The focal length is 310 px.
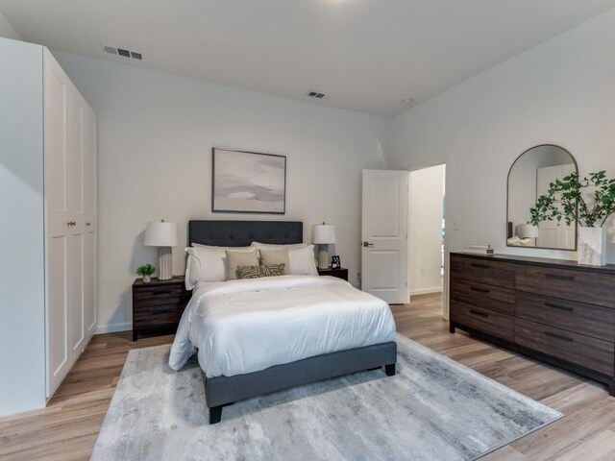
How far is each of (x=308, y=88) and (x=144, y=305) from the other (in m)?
3.38

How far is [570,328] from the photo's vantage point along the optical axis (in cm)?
254

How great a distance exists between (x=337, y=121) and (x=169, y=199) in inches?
110

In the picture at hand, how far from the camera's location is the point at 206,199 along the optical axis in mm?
4020

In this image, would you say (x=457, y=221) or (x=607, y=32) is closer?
(x=607, y=32)

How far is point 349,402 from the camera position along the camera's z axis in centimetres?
219

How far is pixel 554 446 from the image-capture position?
5.83 feet

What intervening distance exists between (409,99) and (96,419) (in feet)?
16.3

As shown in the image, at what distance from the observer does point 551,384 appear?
8.09ft

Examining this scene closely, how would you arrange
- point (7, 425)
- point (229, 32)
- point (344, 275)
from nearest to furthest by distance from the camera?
point (7, 425) < point (229, 32) < point (344, 275)

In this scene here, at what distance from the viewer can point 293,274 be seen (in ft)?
12.2

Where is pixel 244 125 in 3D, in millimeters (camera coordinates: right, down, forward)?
(-872, -1458, 4227)

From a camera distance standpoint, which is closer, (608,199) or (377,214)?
(608,199)

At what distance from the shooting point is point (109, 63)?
3553mm

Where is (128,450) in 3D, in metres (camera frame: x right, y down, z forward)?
(-1.00, 1.23, 1.70)

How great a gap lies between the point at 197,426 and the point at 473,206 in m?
3.74

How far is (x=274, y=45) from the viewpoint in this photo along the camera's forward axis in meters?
3.13

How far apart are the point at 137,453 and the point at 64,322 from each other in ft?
4.38

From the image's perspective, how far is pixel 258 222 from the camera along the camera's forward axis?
4156 mm

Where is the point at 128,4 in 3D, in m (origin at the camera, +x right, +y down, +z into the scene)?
(-1.50, -1.90, 2.56)

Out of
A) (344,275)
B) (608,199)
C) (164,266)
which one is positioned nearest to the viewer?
(608,199)

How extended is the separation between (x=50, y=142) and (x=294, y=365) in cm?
235

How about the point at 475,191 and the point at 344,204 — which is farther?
the point at 344,204
